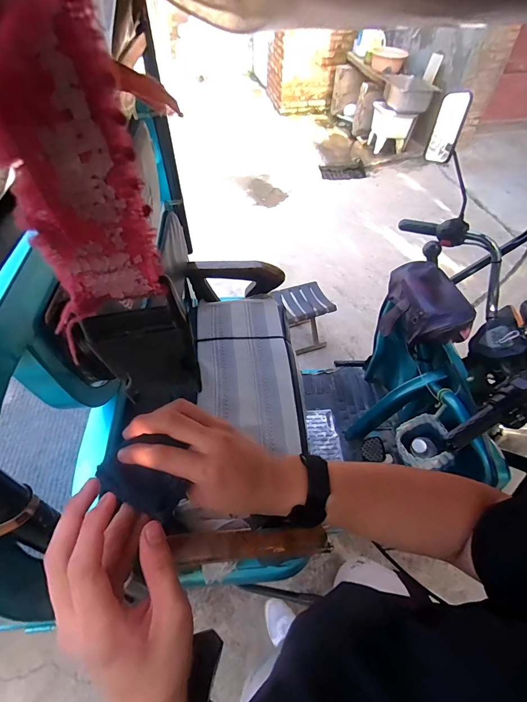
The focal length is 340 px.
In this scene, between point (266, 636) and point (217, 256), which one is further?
point (217, 256)

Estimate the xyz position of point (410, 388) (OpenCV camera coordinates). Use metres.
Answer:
(0.452, 0.115, 1.038)

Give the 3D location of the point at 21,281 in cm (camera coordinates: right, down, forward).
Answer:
(-21.3, -6.2, 29.8)

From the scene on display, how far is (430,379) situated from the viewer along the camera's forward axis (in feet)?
3.19

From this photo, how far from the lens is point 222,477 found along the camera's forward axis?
0.939 ft

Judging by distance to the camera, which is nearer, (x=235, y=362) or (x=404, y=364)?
(x=235, y=362)

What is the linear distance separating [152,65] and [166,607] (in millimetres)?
923

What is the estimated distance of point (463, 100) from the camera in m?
0.78

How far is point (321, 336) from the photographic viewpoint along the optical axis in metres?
1.89

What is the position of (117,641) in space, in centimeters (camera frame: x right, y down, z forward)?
(-8.6, 17.2, 19.9)

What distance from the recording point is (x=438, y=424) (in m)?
0.90

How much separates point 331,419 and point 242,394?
1.681 ft

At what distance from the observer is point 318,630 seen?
1.351 ft

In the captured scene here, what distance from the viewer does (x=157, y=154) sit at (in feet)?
2.75

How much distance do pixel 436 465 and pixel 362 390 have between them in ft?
1.80

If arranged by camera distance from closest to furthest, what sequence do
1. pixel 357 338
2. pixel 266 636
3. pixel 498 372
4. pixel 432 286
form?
pixel 498 372 < pixel 432 286 < pixel 266 636 < pixel 357 338

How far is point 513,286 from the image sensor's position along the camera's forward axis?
115.3 cm

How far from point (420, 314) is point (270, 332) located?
1.417 ft

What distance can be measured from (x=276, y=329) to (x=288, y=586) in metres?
0.94

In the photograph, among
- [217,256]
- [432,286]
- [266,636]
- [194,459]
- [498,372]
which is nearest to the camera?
[194,459]

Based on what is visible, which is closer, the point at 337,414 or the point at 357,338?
the point at 337,414

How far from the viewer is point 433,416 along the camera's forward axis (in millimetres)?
899

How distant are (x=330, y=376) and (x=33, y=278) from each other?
4.053 feet
